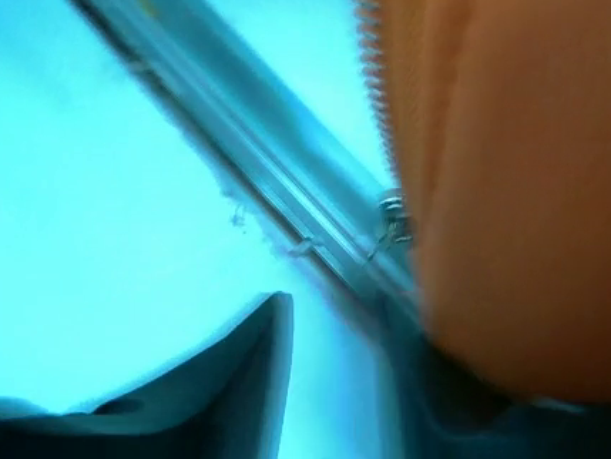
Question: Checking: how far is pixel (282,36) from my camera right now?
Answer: Its depth is about 0.175 m.

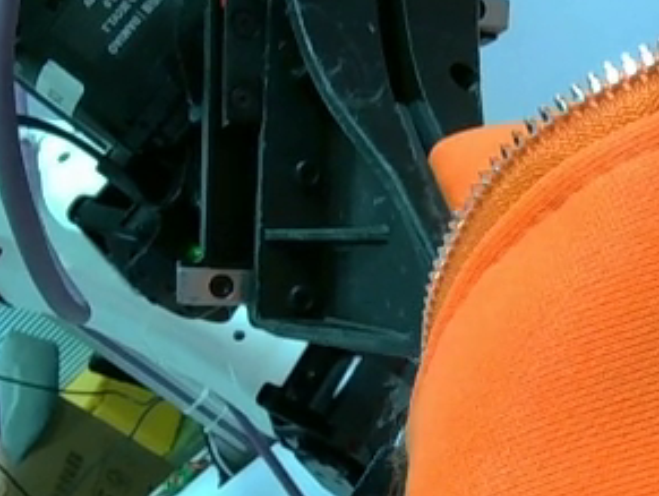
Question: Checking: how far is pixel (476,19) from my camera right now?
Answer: Its depth is about 0.229 m.

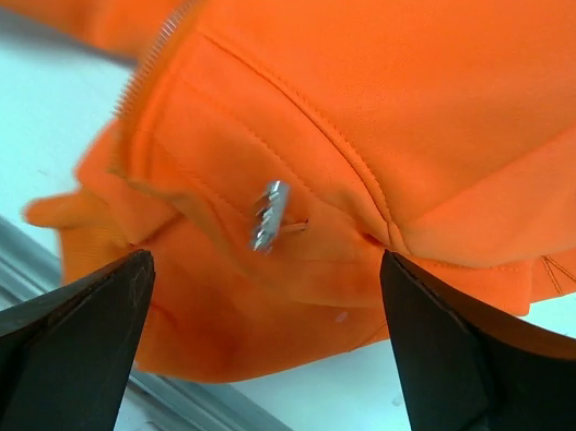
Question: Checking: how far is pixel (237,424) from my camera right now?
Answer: Its depth is about 0.252 m.

